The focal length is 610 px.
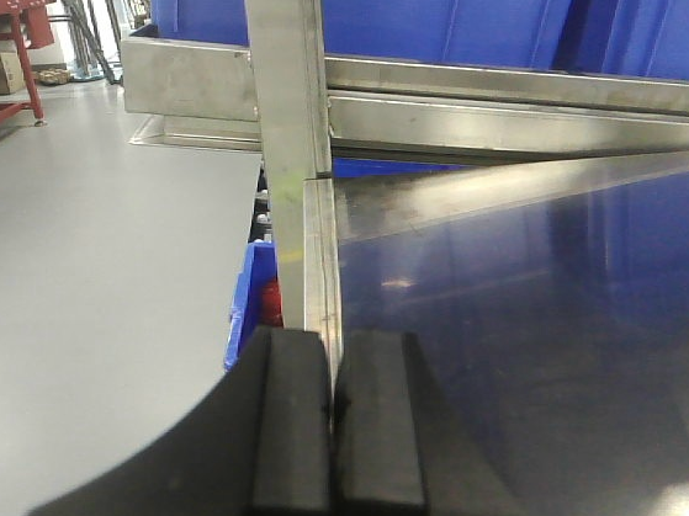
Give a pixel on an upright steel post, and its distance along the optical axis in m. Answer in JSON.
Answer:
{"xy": [289, 118], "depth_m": 0.546}

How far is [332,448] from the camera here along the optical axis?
0.280 ft

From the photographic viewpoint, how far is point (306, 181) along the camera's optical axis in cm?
57.0

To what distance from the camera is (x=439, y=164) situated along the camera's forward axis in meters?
0.61

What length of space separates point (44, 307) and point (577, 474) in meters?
1.48

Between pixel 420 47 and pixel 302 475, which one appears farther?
pixel 420 47

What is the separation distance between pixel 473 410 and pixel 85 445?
1.17 m

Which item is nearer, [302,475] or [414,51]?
[302,475]

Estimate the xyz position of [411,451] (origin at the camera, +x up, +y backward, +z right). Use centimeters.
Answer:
(-2.6, -8.2, 0.9)

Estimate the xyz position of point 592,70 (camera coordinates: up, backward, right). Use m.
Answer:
(0.209, -0.687, 0.274)

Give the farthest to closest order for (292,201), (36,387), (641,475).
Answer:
(36,387), (292,201), (641,475)

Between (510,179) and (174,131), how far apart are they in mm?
332

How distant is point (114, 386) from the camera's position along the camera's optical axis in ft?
4.49

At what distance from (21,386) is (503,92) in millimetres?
1246

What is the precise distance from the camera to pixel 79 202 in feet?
6.60

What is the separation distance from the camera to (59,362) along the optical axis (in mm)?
1418

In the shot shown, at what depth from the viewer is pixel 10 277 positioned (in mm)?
1578

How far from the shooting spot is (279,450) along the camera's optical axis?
0.08 metres
